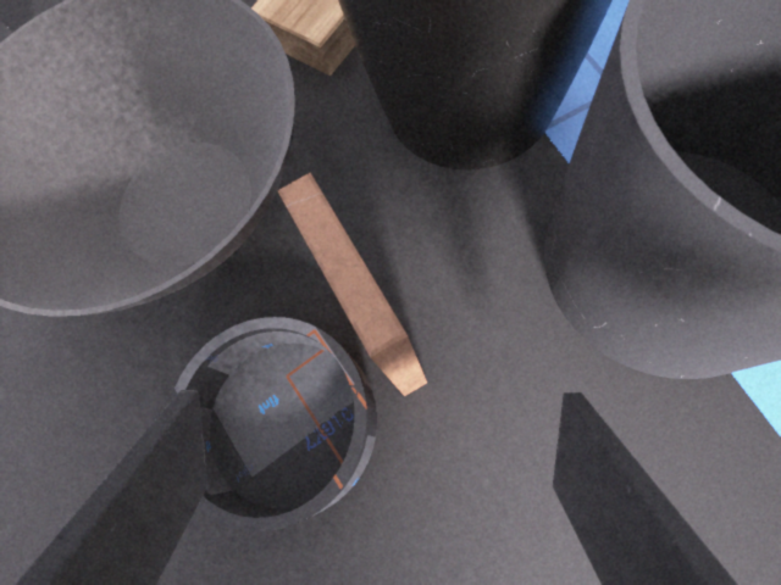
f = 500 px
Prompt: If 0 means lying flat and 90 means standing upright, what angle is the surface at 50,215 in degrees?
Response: 53

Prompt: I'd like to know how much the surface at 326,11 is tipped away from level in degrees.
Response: 0

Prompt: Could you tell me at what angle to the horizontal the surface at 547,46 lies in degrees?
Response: 85

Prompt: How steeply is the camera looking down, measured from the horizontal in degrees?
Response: 71

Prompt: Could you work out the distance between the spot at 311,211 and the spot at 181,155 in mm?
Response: 109

